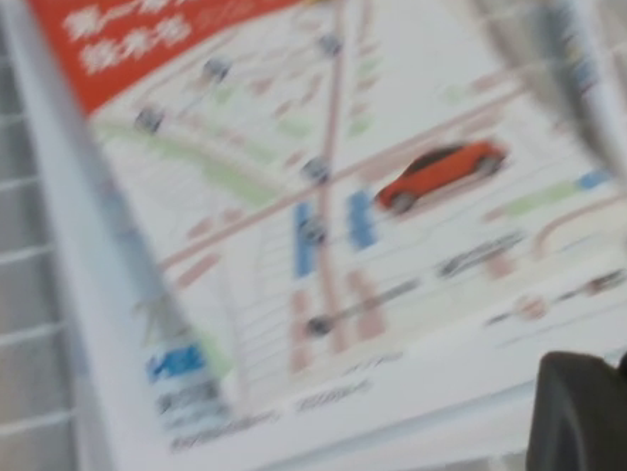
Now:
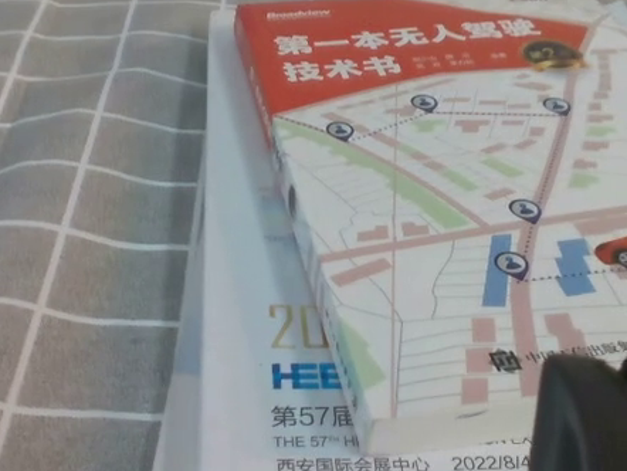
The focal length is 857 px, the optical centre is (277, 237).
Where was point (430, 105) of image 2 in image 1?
[222, 70]
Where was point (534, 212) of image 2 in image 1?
[323, 171]
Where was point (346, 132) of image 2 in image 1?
[155, 121]
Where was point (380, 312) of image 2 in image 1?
[220, 304]
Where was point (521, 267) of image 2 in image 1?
[320, 232]
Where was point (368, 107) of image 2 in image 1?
[169, 85]
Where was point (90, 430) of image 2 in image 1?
[22, 442]
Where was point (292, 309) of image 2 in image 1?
[153, 304]
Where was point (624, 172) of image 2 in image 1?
[388, 109]
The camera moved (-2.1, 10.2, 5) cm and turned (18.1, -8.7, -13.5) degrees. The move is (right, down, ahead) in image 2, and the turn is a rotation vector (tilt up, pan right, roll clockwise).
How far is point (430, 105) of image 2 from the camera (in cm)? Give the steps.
In image 1: (222, 70)
Lens distortion: small
Corrected for the turn = (222, 70) rotated by (-18.1, 8.7, 13.5) degrees = (361, 349)
Shift in y = 349 - 105 = 244 px
Pixels from centre = 349 - 237 = 112 px
Depth = (focal length × move down - pixels from centre × move ahead) / shift = (857 × 10.2 - 112 × 5) / 244 = (8741.4 - 560) / 244 = 8181.4 / 244 = 33.5 cm
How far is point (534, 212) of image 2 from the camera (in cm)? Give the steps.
In image 1: (323, 171)
Lens distortion: small
Corrected for the turn = (323, 171) rotated by (-18.1, 8.7, 13.5) degrees = (441, 475)
Shift in y = 475 - 212 = 263 px
Pixels from centre = 475 - 237 = 238 px
Depth = (focal length × move down - pixels from centre × move ahead) / shift = (857 × 10.2 - 238 × 5) / 263 = (8741.4 - 1190) / 263 = 7551.4 / 263 = 28.7 cm
